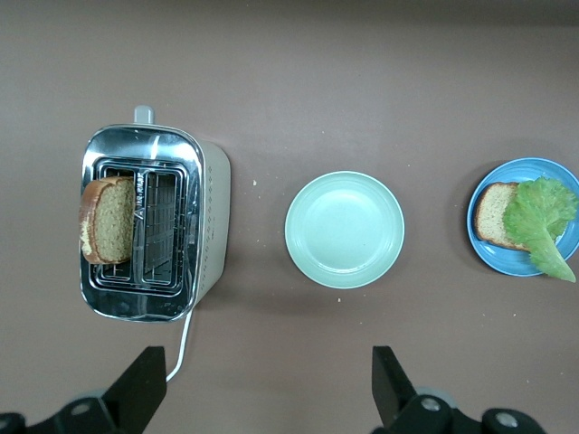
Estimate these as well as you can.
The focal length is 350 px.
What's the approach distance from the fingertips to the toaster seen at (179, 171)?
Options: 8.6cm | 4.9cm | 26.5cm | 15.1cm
26.5cm
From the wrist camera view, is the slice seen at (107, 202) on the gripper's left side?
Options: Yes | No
Yes
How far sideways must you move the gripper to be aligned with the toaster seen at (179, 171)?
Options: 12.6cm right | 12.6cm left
12.6cm left
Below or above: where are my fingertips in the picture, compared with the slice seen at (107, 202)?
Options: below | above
below
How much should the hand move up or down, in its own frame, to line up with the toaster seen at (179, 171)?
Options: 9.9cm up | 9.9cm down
9.9cm up
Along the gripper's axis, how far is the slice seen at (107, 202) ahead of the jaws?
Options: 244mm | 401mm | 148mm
244mm
